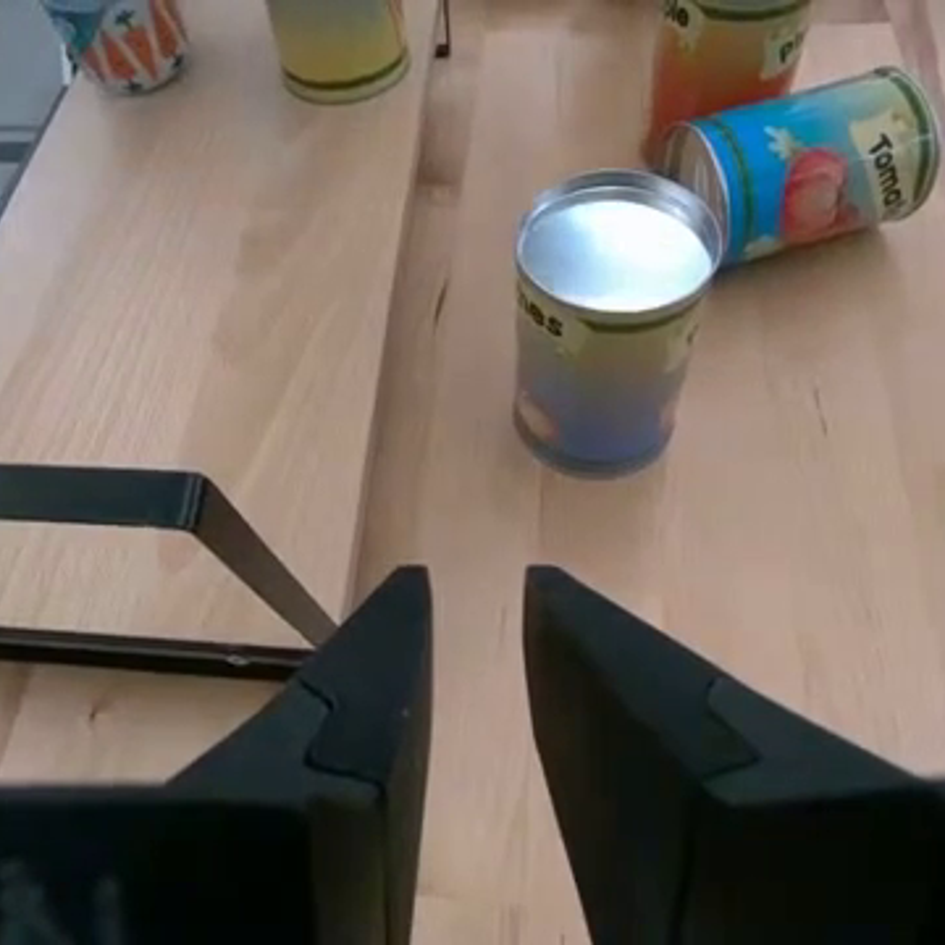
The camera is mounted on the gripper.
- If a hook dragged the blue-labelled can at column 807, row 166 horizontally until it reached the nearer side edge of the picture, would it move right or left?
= right
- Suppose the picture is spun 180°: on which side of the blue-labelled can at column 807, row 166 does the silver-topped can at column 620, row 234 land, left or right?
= right
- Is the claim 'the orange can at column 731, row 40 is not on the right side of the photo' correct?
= no
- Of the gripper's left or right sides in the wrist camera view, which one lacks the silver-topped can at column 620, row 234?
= left
